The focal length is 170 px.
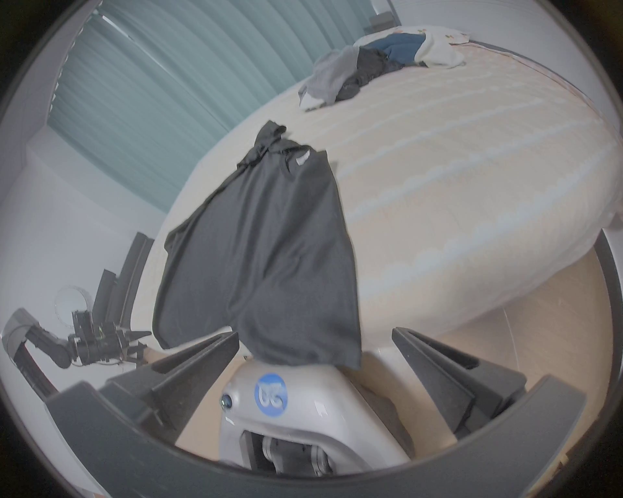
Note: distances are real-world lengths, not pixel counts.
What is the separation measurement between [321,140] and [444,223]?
0.26 metres

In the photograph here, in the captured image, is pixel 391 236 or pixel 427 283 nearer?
pixel 427 283

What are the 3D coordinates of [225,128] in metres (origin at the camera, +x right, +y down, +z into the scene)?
(-0.826, -1.172, 1.314)

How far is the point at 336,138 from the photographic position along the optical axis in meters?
0.26

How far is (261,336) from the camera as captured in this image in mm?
171

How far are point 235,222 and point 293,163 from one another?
0.489 feet

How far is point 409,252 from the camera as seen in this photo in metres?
0.13

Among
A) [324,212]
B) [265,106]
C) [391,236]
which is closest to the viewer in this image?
[391,236]

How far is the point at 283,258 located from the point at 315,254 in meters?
0.04

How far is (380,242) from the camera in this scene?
14.5cm

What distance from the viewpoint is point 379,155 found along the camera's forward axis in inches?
7.51

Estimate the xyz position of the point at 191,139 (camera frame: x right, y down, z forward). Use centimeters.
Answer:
(-122.0, -112.5, 130.9)

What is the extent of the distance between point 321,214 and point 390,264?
94mm

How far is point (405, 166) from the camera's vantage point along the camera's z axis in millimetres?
164

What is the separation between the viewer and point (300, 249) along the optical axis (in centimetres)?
18.3

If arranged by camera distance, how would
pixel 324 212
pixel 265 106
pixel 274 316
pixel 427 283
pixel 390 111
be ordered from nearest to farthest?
pixel 427 283 → pixel 274 316 → pixel 324 212 → pixel 390 111 → pixel 265 106

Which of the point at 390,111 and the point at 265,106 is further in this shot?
the point at 265,106

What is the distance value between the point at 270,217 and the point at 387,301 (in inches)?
7.37

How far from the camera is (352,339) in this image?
13.4 centimetres

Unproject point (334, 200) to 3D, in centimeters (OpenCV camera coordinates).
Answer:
(2.7, -5.7, 19.0)

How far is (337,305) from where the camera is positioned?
143 mm

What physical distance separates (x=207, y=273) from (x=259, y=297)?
0.15 meters

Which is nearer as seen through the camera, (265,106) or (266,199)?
(266,199)
